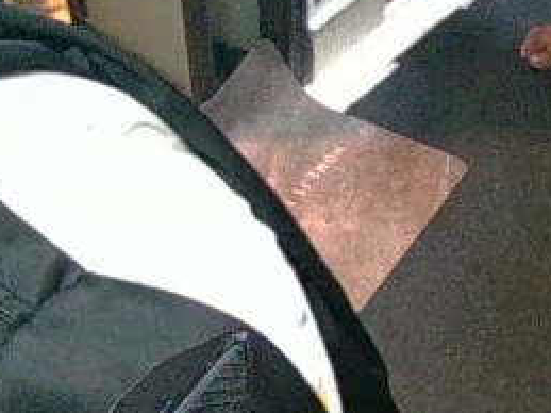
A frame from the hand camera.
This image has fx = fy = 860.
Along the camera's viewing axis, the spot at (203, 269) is 267 millimeters out.
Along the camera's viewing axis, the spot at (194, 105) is 321 millimeters out.
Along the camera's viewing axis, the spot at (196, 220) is 283 millimeters out.
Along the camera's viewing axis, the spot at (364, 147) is 1160 millimeters out.
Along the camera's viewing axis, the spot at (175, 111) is 315 millimeters out.
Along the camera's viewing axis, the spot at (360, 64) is 1286 millimeters out.
